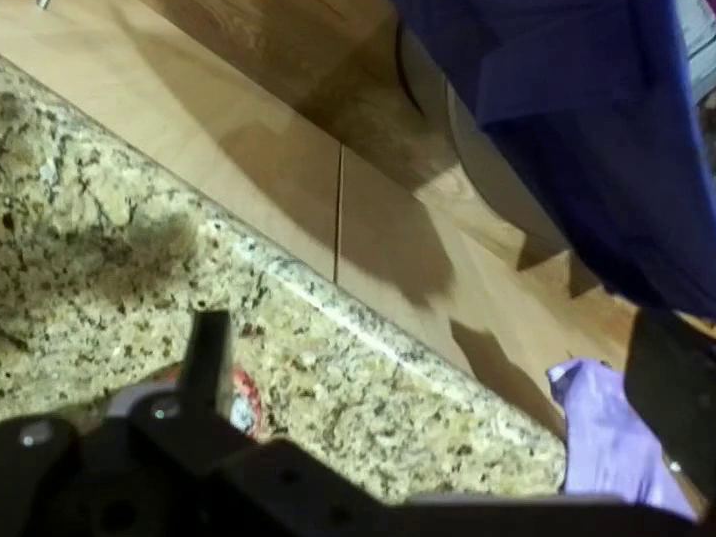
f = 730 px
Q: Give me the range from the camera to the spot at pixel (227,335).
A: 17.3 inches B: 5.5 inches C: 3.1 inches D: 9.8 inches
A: B
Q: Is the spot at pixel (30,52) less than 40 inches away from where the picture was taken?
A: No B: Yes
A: B
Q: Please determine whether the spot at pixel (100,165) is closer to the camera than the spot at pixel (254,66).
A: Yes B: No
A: A
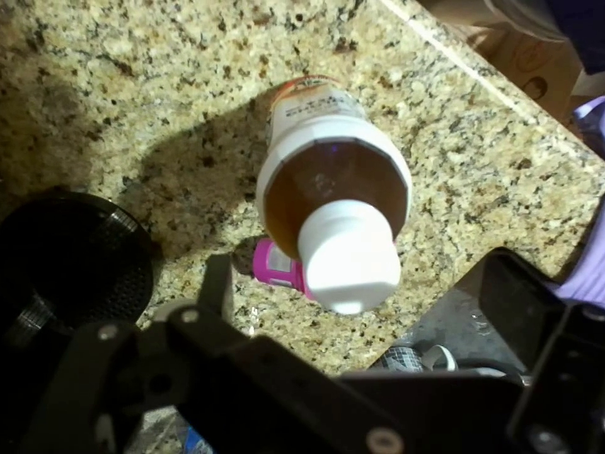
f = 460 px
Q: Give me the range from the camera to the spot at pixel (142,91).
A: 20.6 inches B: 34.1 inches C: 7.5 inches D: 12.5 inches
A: D
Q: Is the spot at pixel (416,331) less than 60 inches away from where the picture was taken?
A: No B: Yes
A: B
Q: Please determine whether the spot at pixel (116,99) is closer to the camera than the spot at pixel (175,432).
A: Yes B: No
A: A
